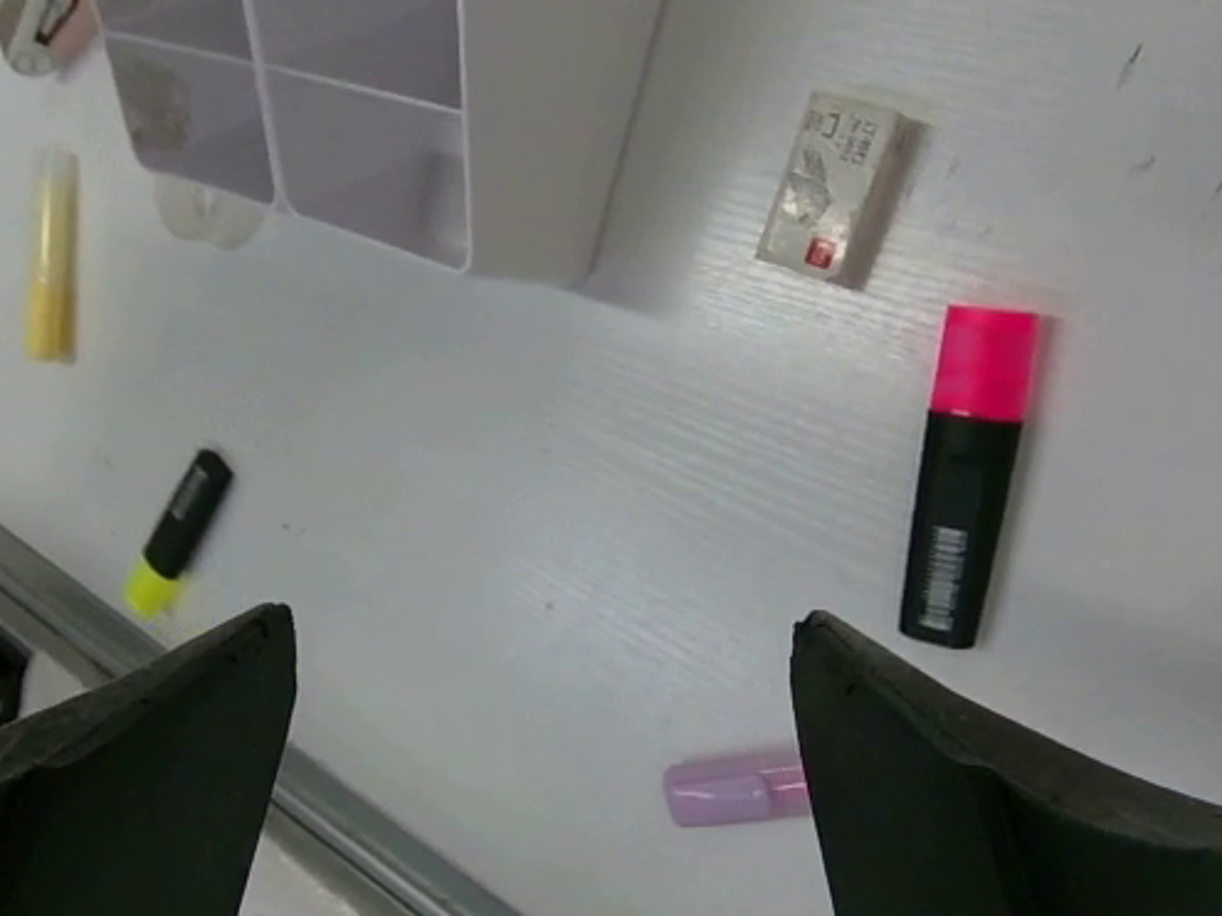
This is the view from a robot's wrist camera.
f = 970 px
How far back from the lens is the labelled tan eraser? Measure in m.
0.301 metres

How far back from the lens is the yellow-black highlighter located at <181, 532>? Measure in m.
0.502 metres

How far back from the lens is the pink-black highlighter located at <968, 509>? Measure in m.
0.291 metres

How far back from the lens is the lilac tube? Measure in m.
0.354 metres

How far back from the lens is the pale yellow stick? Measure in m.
0.551 metres

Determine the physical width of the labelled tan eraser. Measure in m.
0.035 metres

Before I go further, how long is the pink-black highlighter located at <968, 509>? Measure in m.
0.103 metres

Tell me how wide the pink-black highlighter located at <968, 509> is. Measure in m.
0.026 metres

